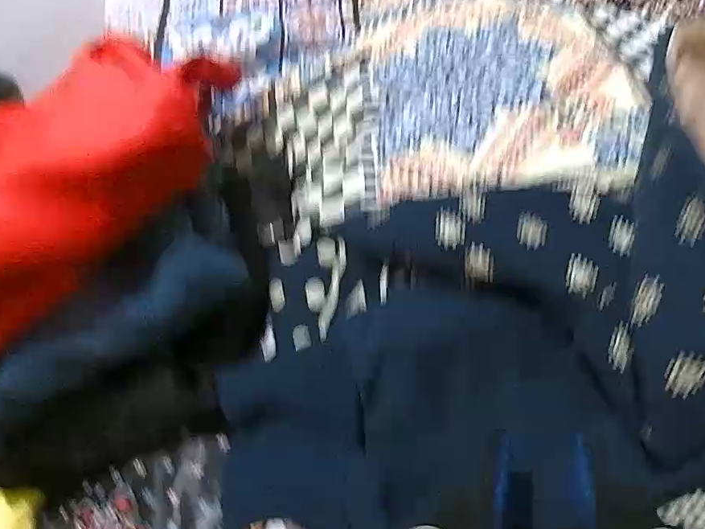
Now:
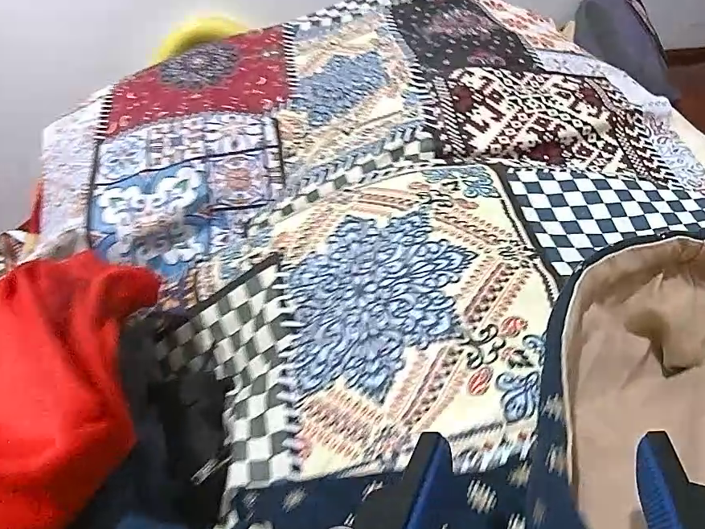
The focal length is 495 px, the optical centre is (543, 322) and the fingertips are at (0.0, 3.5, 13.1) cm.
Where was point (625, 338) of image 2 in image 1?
out of view
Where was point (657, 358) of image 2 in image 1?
out of view
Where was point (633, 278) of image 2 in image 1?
out of view
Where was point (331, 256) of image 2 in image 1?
[418, 56]
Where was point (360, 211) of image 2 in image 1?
[446, 23]
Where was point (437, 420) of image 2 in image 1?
[529, 164]
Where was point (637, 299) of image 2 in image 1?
out of view
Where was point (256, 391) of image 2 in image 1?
[332, 164]
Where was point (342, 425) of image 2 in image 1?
[428, 171]
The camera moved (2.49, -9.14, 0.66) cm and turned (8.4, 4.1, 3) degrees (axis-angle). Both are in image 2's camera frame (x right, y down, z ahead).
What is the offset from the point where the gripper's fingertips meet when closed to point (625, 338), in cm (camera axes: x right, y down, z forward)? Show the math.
In image 1: out of view, so can't triangulate
Estimated depth ~ 22.9 cm
Right of the camera = (x - centre x) * depth / focal length = (625 - 543) * 22.9 / 495 = 3.8 cm
Down from the camera = (y - centre y) * depth / focal length = (338 - 322) * 22.9 / 495 = 0.7 cm
Offset = (right, down, depth) - fingertips = (3.8, 0.7, 22.9) - (0.0, 3.5, 13.1) = (3.8, -2.8, 9.8) cm
Between the fingers? no
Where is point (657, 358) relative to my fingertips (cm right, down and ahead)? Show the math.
In image 1: out of view, so can't triangulate
Estimated depth ~ 23.8 cm
Right of the camera = (x - centre x) * depth / focal length = (657 - 543) * 23.8 / 495 = 5.5 cm
Down from the camera = (y - centre y) * depth / focal length = (358 - 322) * 23.8 / 495 = 1.7 cm
Offset = (right, down, depth) - fingertips = (5.5, 1.7, 23.8) - (0.0, 3.5, 13.1) = (5.5, -1.8, 10.7) cm
Between the fingers? no
